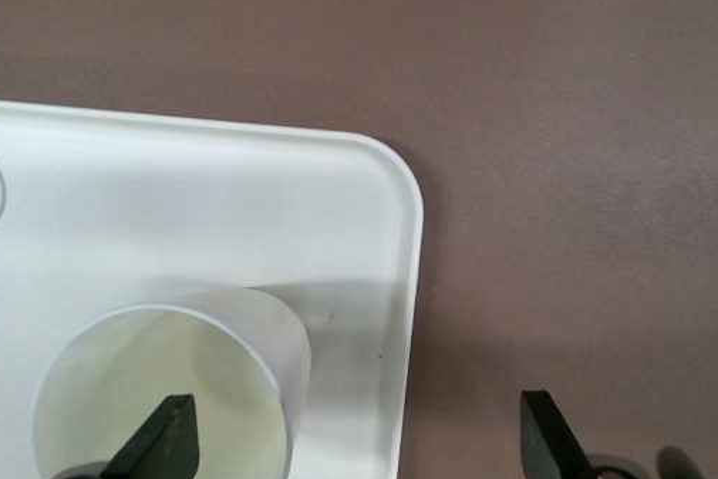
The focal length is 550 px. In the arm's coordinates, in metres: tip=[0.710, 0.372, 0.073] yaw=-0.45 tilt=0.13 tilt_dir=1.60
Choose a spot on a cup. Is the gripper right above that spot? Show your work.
Cup: at (142, 363)
Where the gripper would land: (377, 341)
Gap right in the image ~ -0.093 m
Gap up in the image ~ -0.004 m
Image right, in the arm's axes = (cos(yaw), sin(yaw)) = (cos(-0.45), sin(-0.45)) = (0.900, -0.435)
Image up, in the arm's axes = (-sin(yaw), cos(yaw)) = (0.435, 0.900)
Move = gap right * image right + gap up * image up = -0.093 * (0.900, -0.435) + (-0.004) * (0.435, 0.900) = (-0.085, 0.037) m
Goal = tip + move = (0.710, 0.372) + (-0.085, 0.037) = (0.625, 0.409) m
Length of the move = sqrt((-0.085)**2 + 0.037**2) = 0.093 m
Lined up (within 0.02 m)? 0.093 >= 0.02, so no
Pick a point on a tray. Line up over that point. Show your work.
Tray: at (76, 213)
Where the gripper would land: (377, 341)
Gap right in the image ~ -0.133 m
Gap up in the image ~ 0.056 m
Image right, in the arm's axes = (cos(yaw), sin(yaw)) = (cos(-0.45), sin(-0.45)) = (0.900, -0.435)
Image up, in the arm's axes = (-sin(yaw), cos(yaw)) = (0.435, 0.900)
Move = gap right * image right + gap up * image up = -0.133 * (0.900, -0.435) + 0.056 * (0.435, 0.900) = (-0.095, 0.108) m
Goal = tip + move = (0.710, 0.372) + (-0.095, 0.108) = (0.615, 0.480) m
Length of the move = sqrt((-0.095)**2 + 0.108**2) = 0.144 m
Lined up to begin with (within 0.02 m)? 0.144 >= 0.02, so no
